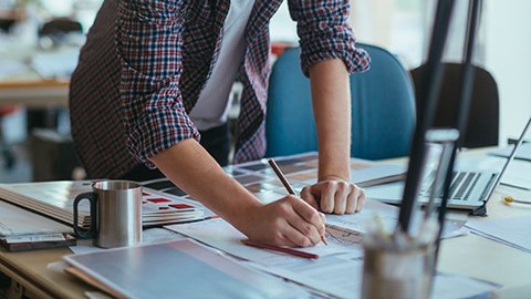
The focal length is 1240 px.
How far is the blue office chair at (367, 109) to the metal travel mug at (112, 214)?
Approximately 1.19 m

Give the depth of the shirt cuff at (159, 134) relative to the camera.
Approximately 2.05 m

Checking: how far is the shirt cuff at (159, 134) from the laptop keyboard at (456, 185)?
Approximately 0.65 m

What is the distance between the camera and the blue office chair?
Approximately 3.03 m

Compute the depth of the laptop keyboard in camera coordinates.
Approximately 2.40 m

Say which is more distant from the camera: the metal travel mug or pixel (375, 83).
Pixel (375, 83)

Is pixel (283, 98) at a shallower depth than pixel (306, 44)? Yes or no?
No

